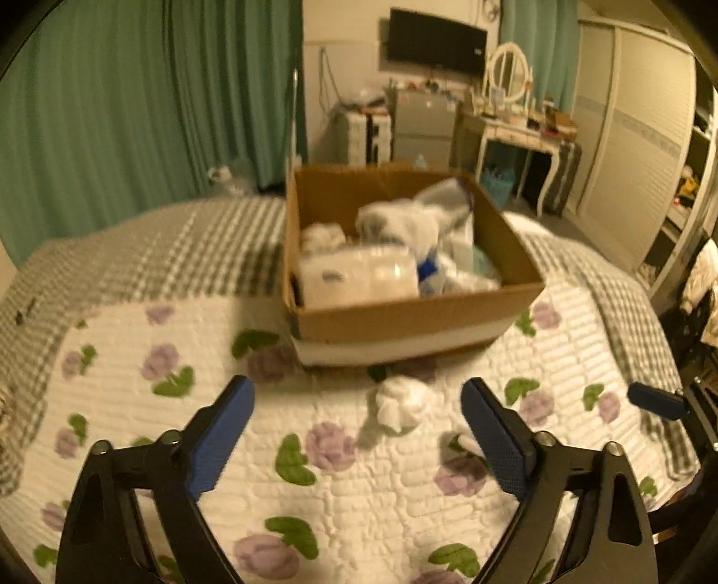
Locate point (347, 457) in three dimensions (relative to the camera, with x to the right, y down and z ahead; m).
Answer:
(-0.009, 0.138, 0.207)

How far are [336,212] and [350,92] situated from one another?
5.845 feet

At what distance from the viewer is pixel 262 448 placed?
0.202 meters

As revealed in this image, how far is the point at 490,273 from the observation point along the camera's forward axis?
0.273 meters

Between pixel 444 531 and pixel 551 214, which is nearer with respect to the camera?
pixel 444 531

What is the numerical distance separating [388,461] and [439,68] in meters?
2.198

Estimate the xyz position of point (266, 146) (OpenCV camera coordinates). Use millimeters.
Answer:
(-679, -1084, 1811)

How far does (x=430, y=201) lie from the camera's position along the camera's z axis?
0.874 feet

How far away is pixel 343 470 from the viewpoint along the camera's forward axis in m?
0.198

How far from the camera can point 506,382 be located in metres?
0.260

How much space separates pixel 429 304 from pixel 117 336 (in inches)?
13.65

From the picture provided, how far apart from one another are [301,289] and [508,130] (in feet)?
6.331

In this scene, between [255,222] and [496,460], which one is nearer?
[496,460]

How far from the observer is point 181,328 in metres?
0.264

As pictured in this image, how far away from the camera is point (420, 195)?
0.889 feet

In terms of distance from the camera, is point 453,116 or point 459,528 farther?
point 453,116

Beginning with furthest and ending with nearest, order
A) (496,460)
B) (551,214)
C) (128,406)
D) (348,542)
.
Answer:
1. (551,214)
2. (128,406)
3. (348,542)
4. (496,460)

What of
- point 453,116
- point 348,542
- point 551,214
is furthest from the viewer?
point 551,214

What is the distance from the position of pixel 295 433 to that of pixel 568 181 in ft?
8.271

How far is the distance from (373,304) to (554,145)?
220.7 centimetres

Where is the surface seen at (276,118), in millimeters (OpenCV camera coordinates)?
(-582, -1248, 1676)

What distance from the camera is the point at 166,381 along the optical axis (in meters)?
0.220

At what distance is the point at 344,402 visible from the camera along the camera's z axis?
0.795 ft
